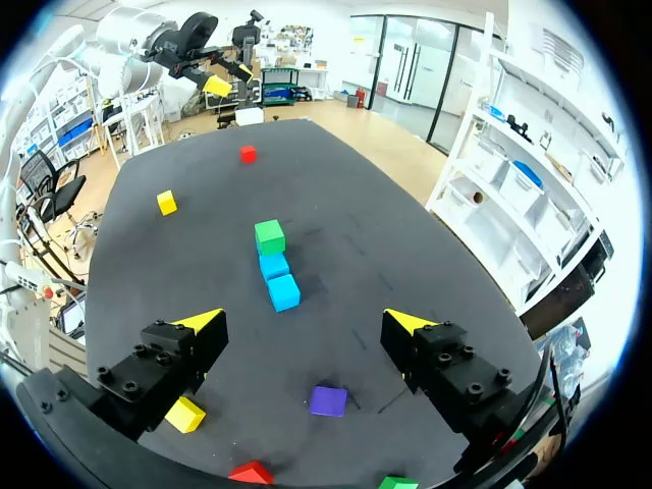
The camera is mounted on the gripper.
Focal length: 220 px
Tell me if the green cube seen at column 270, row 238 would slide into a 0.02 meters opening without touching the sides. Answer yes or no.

No

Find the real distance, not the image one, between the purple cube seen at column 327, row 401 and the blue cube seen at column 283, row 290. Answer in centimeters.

13.1 centimeters

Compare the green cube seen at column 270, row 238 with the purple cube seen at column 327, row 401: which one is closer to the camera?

The purple cube

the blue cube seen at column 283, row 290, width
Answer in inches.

1.3 inches

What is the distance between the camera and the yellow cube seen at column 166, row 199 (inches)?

12.6 inches

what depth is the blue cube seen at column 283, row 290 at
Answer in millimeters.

236 millimeters

